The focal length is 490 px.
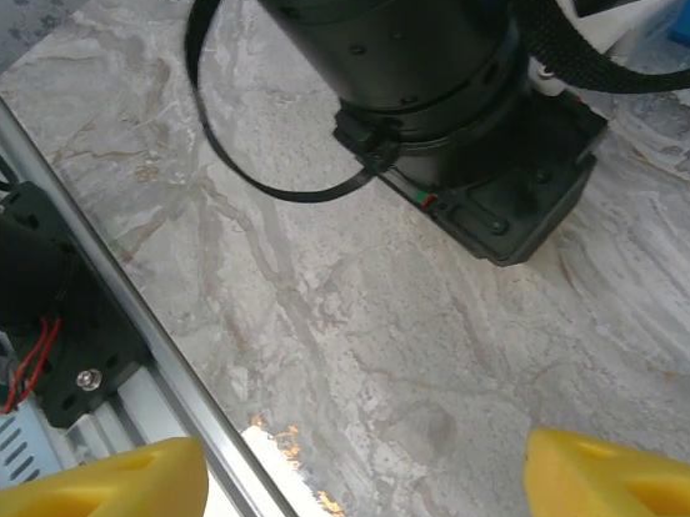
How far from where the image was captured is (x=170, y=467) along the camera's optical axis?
7.8cm

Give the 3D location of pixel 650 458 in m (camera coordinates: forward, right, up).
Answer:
(0.074, 0.048, -0.032)

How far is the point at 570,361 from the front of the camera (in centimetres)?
22.8

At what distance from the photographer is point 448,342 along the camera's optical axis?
0.248m

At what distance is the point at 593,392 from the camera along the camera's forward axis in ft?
0.720

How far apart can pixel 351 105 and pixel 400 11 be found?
1.72 inches

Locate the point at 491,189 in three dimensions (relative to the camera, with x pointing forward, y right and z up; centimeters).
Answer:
(17.5, 5.3, 2.5)

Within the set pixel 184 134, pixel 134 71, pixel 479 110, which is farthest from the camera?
pixel 134 71

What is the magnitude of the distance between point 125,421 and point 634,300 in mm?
284

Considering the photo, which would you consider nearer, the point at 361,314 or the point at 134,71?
the point at 361,314

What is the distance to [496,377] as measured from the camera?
234 millimetres

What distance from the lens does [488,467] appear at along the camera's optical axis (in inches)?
8.64

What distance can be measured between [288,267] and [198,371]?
0.080 m

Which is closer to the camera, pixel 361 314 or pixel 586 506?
pixel 586 506

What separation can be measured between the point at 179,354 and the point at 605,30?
0.269 metres

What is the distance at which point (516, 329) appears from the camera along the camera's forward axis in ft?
0.792

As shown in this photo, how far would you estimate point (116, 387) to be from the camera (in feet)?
0.963

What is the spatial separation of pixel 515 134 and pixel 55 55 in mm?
464

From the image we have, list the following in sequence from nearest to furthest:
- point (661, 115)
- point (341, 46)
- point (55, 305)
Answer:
point (341, 46)
point (661, 115)
point (55, 305)

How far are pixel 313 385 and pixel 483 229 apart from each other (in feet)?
0.440

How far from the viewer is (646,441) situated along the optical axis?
20.6 centimetres

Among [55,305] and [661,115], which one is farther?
[55,305]

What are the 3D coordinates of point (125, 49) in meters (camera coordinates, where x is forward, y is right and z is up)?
(0.433, -0.191, 0.182)
